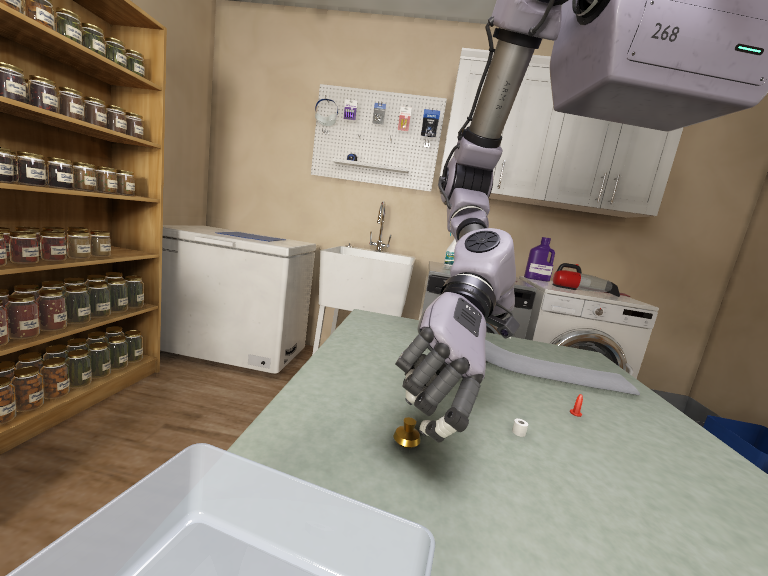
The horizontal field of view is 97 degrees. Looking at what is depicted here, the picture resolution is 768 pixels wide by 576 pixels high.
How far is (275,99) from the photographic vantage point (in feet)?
8.12

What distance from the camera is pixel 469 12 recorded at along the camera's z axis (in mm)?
2132

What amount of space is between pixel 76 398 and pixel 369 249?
1824 mm

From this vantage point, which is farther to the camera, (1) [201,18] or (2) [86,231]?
(1) [201,18]

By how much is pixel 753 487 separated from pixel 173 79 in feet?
9.65

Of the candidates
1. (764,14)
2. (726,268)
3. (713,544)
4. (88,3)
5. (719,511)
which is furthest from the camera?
(726,268)

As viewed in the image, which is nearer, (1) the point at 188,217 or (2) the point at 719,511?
(2) the point at 719,511

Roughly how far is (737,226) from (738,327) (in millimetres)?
669

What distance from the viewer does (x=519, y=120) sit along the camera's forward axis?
2008mm

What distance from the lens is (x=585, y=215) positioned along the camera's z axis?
235.1cm

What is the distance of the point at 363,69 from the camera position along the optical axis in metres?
2.37

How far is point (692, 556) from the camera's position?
273 millimetres

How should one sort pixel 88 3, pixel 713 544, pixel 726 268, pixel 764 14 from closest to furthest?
pixel 713 544
pixel 764 14
pixel 88 3
pixel 726 268

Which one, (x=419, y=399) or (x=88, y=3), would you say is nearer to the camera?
(x=419, y=399)

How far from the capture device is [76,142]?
5.375ft

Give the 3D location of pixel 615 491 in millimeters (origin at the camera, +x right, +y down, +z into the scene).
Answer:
(230, 202, 335)

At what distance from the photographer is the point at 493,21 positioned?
526 mm

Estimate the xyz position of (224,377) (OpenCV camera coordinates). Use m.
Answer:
(-0.987, 0.554, 2.093)

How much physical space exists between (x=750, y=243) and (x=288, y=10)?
11.394 feet

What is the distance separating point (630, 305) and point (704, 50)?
170.3 cm

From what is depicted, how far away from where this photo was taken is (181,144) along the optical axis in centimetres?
231.6

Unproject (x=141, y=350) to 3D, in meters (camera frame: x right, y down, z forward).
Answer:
(-1.386, 0.357, 1.933)

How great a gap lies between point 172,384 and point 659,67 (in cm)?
232.7
